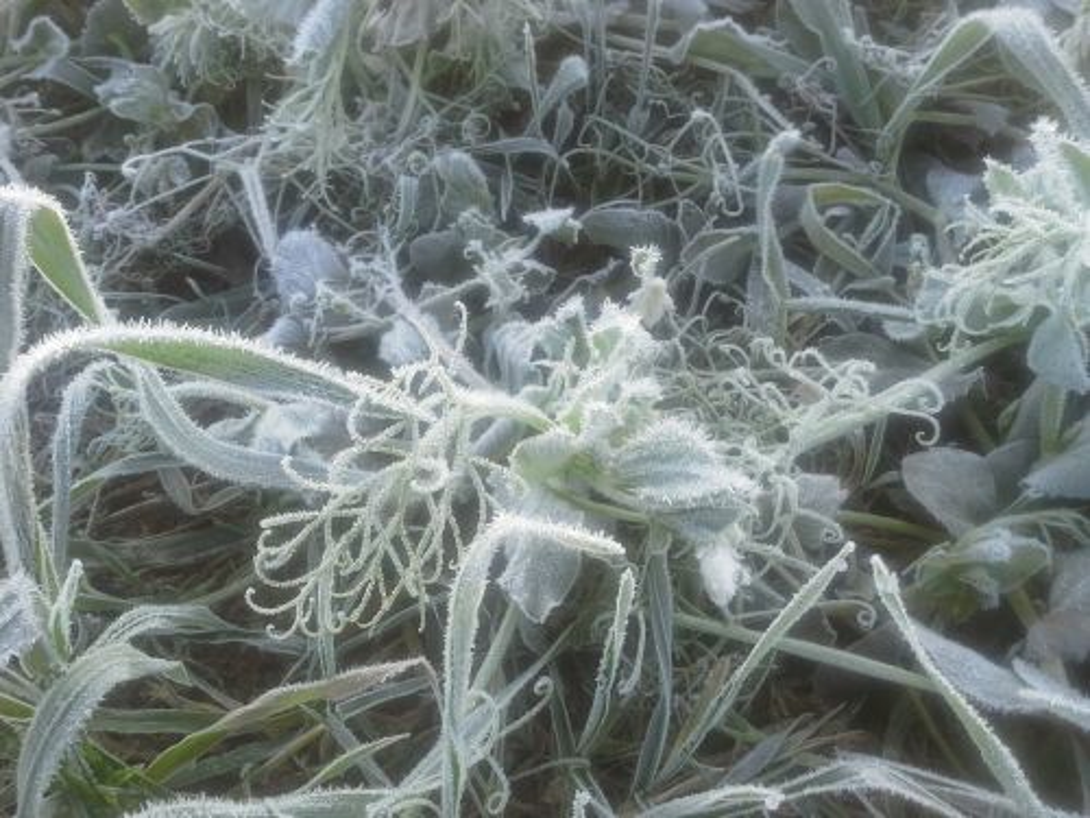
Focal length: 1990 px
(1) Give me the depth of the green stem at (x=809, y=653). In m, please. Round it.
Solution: 0.58
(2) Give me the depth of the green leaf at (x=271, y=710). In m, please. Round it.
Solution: 0.56
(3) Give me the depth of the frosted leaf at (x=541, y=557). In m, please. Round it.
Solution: 0.55
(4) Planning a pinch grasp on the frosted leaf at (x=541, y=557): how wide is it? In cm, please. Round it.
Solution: 2
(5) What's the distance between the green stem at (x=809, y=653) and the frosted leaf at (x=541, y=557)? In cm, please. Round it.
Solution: 9
